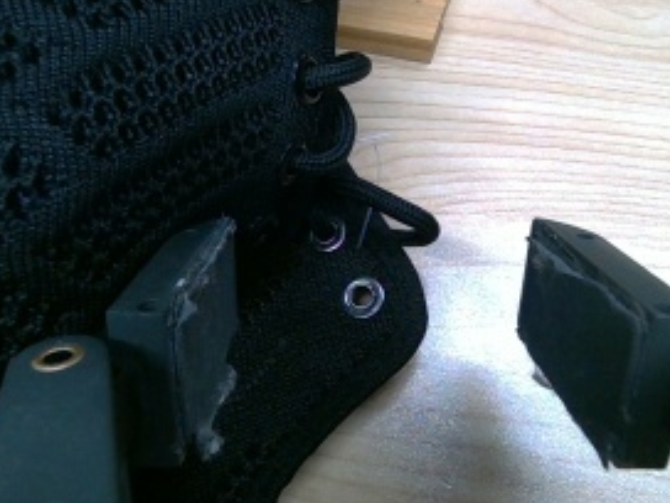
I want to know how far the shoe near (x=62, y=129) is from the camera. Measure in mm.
Roughly 78 mm.
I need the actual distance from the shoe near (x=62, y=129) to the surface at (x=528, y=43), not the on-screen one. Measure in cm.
Roughly 15.2 cm.
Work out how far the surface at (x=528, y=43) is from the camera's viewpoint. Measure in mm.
Roughly 176 mm.
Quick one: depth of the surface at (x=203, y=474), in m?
Roughly 0.111 m.
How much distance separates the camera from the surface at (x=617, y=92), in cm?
Roughly 16.5 cm.
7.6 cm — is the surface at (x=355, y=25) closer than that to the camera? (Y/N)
N.
